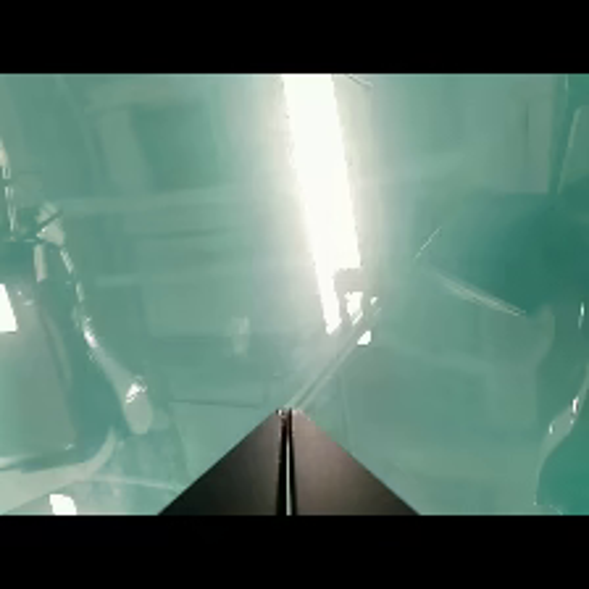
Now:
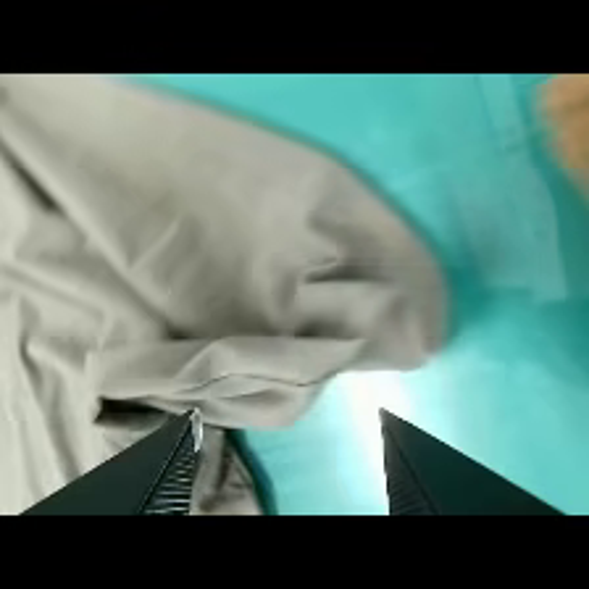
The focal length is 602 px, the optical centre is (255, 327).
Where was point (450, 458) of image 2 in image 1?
on the gripper
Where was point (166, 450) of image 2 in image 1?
on the gripper
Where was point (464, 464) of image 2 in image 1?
on the gripper
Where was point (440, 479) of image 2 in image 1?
on the gripper
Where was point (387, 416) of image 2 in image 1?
on the gripper
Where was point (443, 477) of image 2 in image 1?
on the gripper
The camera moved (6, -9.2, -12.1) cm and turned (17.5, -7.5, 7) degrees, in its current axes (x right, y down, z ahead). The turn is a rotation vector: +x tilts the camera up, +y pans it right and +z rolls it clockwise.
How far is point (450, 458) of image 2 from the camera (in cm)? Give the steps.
Same point in image 1: it moves with the camera, so can't triangulate
Depth by eye ~ 15.3 cm
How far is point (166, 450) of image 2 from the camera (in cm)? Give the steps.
Same point in image 1: it moves with the camera, so can't triangulate
Depth by eye ~ 16.4 cm
